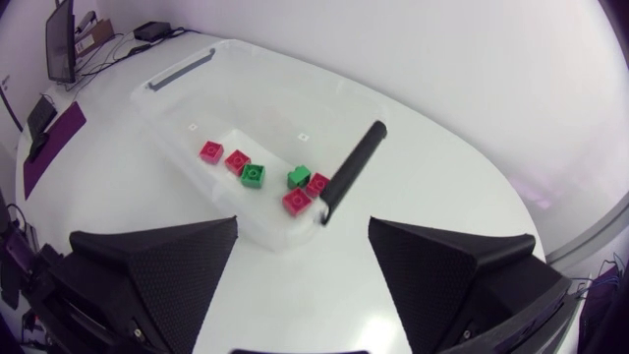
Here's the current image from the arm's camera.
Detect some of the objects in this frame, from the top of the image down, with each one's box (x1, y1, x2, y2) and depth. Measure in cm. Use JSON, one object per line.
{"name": "clear plastic container", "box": [132, 40, 387, 251], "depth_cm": 32.6}
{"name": "red toy block", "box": [200, 141, 224, 164], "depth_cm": 35.9}
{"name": "red toy block", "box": [225, 149, 251, 177], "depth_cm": 35.9}
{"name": "green toy block", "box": [241, 164, 265, 189], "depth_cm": 34.5}
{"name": "green toy block", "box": [288, 165, 311, 190], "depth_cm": 33.3}
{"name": "red toy block", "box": [306, 173, 329, 198], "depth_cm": 33.9}
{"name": "red toy block", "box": [282, 188, 312, 216], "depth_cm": 32.5}

